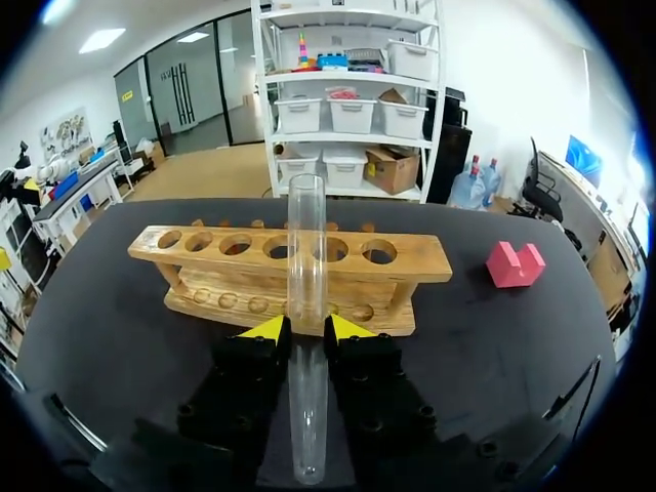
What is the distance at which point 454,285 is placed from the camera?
0.198 meters

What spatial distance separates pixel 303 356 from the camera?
0.301 ft

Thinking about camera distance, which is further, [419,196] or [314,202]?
[419,196]

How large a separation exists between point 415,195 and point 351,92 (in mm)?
895

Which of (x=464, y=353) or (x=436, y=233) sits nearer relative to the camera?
(x=464, y=353)

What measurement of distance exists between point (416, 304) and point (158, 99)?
14.761 ft

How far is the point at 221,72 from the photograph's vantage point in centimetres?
229.1

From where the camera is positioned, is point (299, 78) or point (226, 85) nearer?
point (299, 78)

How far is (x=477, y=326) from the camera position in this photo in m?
0.157

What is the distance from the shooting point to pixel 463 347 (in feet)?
0.474

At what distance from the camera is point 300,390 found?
81 millimetres

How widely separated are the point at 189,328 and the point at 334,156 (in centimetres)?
145.7

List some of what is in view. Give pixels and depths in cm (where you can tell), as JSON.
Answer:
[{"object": "counter", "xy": [104, 339]}, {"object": "rack", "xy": [410, 269], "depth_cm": 11.3}, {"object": "clear glass tube", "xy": [305, 236]}]

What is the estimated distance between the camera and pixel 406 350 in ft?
0.505

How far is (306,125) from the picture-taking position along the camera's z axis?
1.267 m

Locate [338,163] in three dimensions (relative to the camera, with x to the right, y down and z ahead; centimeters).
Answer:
(16.5, -50.4, 139.8)

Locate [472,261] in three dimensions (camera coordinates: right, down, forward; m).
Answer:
(0.200, 0.030, 0.220)

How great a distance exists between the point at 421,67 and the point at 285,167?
3.831 ft
